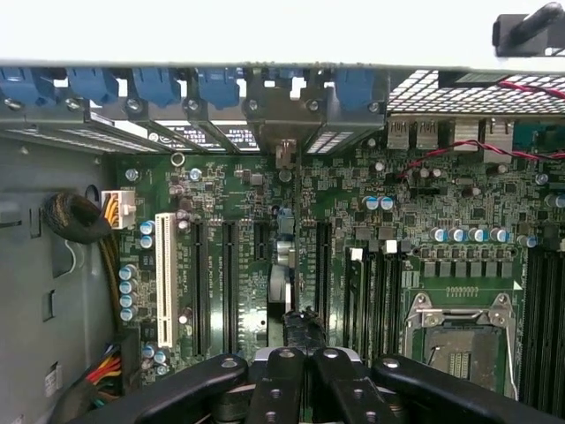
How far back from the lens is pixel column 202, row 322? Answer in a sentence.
Looking through the camera, pixel column 202, row 322 is about 23 centimetres away.
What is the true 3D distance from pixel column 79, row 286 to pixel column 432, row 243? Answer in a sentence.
Pixel column 79, row 286 and pixel column 432, row 243 sit about 22 centimetres from each other.
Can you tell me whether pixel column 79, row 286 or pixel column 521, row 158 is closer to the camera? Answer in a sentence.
Of pixel column 79, row 286 and pixel column 521, row 158, the camera is closer to pixel column 79, row 286.
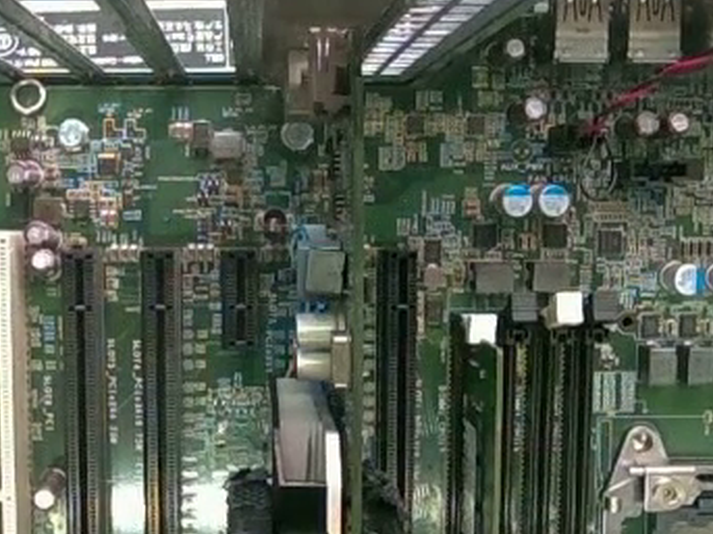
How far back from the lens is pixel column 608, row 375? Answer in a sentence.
Looking through the camera, pixel column 608, row 375 is about 23 centimetres away.
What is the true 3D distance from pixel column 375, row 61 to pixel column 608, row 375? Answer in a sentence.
Pixel column 375, row 61 and pixel column 608, row 375 sit about 11 centimetres from each other.
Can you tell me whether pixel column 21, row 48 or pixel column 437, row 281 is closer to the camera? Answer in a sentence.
Of pixel column 21, row 48 and pixel column 437, row 281, the camera is closer to pixel column 21, row 48.
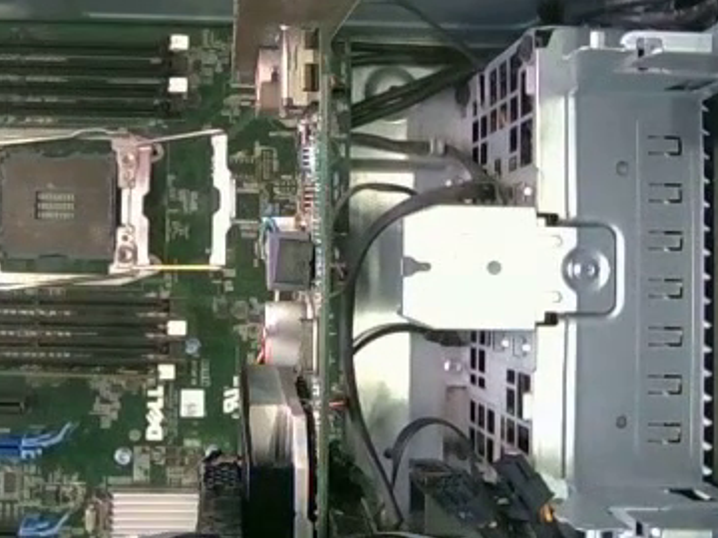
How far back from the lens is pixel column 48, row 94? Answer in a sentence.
Looking through the camera, pixel column 48, row 94 is about 36 centimetres away.
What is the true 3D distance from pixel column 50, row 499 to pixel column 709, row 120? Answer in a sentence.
Pixel column 50, row 499 and pixel column 709, row 120 sit about 34 centimetres from each other.
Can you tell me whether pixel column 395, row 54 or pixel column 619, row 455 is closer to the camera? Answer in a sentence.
Of pixel column 395, row 54 and pixel column 619, row 455, the camera is closer to pixel column 619, row 455.
